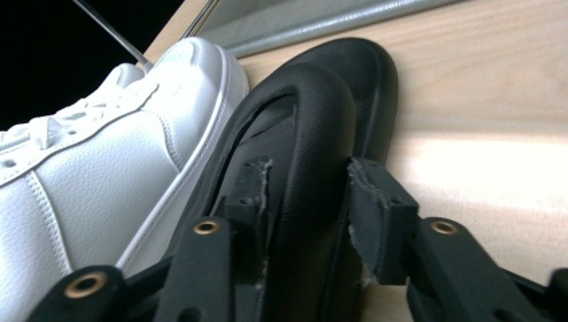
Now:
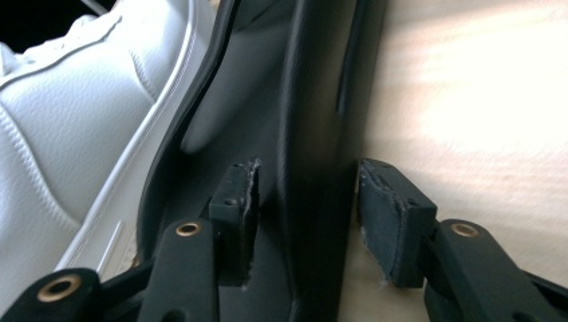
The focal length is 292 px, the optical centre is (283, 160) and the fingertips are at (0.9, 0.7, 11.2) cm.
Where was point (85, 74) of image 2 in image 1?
[118, 145]
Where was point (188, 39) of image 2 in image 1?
[217, 109]
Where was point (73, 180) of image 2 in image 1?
[93, 253]
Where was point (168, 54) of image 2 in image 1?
[197, 124]
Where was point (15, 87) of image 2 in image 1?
[54, 161]
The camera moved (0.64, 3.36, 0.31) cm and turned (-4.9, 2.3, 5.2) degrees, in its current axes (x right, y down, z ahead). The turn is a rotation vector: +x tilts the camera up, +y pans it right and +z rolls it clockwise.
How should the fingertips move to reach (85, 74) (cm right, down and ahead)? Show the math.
Match in image 1: (118, 145)
Lens distortion: small
Without the rotation = (118, 145) rotated by (4.9, -2.3, -5.2) degrees = (99, 135)
Disparity in y = 135 − 74 = 61 px
Pixels from centre = 135 − 160 = -25 px
Depth = (focal length × move down − pixels from centre × move ahead) / disparity = (292 × 3.36 − (-25) × 0.31) / 61 = (981.12 − (-7.75)) / 61 = 988.87 / 61 = 16.2 cm
Right of the camera = (x − centre x) × depth / focal length = (85 − 283) × 16.2 / 292 = -11.0 cm
Down from the camera = (y − centre y) × depth / focal length = (74 − 160) × 16.2 / 292 = -4.8 cm
From the fingertips = (right, down, depth) − fingertips = (-11.0, -4.8, 16.2) − (0.9, 0.7, 11.2) = (-11.9, -5.5, 5.0) cm
Between the fingers? no
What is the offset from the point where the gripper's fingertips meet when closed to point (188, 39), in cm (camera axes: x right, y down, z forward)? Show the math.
Match in image 1: (217, 109)
Lens distortion: small
Without the rotation = (217, 109) rotated by (4.9, -2.3, -5.2) degrees = (198, 89)
Disparity in y = 89 − 39 = 50 px
Pixels from centre = 89 − 160 = -71 px
Depth = (focal length × move down − pixels from centre × move ahead) / disparity = (292 × 3.36 − (-71) × 0.31) / 50 = (981.12 − (-22.01)) / 50 = 1003.13 / 50 = 20.1 cm
Right of the camera = (x − centre x) × depth / focal length = (188 − 283) × 20.1 / 292 = -6.5 cm
Down from the camera = (y − centre y) × depth / focal length = (39 − 160) × 20.1 / 292 = -8.3 cm
From the fingertips = (right, down, depth) − fingertips = (-6.5, -8.3, 20.1) − (0.9, 0.7, 11.2) = (-7.4, -9.0, 8.9) cm
Between the fingers? no
